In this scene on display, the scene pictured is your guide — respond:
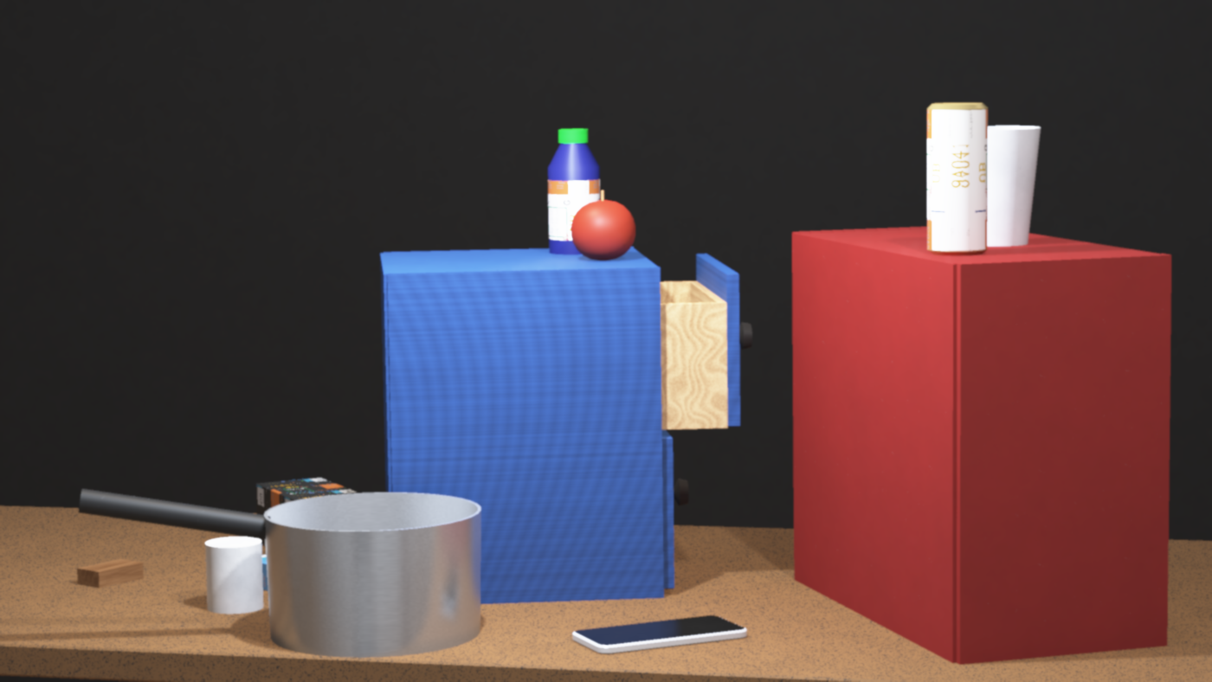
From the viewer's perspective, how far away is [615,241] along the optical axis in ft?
8.79

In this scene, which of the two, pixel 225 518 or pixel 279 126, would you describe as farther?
pixel 279 126

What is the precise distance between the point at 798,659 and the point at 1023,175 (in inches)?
19.43

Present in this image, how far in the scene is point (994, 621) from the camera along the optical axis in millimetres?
2373

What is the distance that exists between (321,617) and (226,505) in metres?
3.00

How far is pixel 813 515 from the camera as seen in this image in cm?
267.6

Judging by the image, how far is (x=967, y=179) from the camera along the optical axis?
2.40 meters

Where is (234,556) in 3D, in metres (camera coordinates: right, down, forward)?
(-0.357, 0.206, 2.608)

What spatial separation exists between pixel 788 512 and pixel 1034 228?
0.73 m

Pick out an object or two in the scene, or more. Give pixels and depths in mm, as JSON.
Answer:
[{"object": "phone", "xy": [659, 634], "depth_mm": 2463}, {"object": "can", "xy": [957, 179], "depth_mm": 2400}]

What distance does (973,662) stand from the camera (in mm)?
2371

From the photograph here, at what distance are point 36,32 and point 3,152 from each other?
0.808 ft

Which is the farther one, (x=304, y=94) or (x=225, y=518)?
(x=304, y=94)

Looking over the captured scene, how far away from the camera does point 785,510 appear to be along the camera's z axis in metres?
5.29

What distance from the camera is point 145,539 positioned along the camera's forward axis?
2999 millimetres

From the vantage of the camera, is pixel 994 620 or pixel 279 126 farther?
pixel 279 126

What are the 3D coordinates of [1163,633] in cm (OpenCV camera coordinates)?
(49.7, 26.1, 242.4)

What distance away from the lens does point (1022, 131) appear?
97.92 inches
